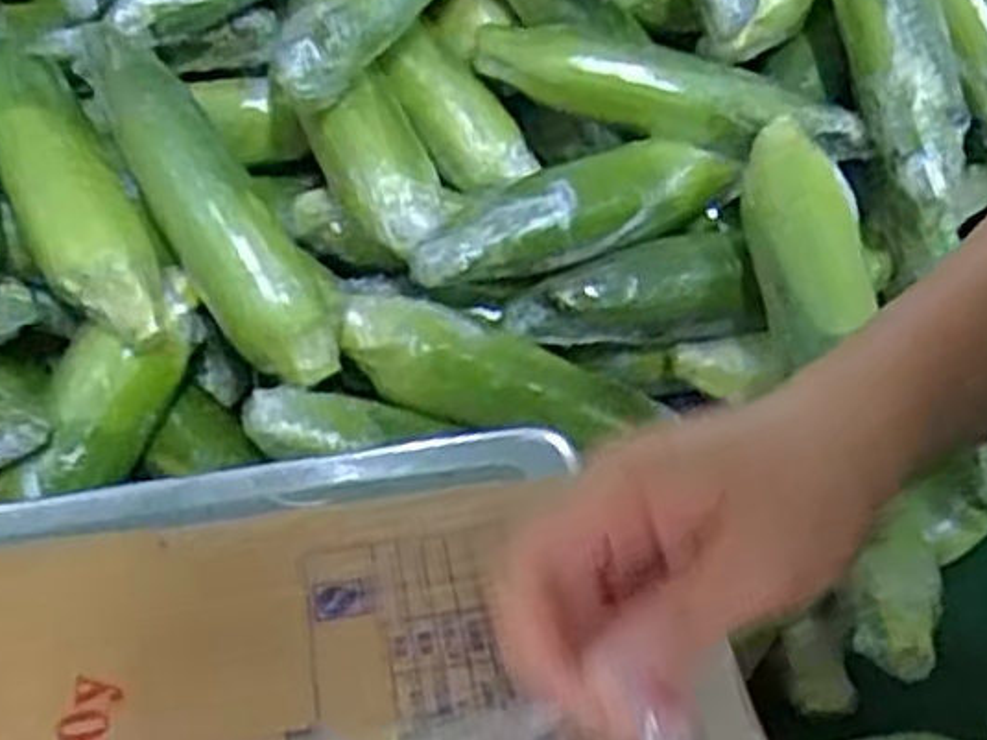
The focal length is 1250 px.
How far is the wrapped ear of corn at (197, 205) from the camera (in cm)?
62.2
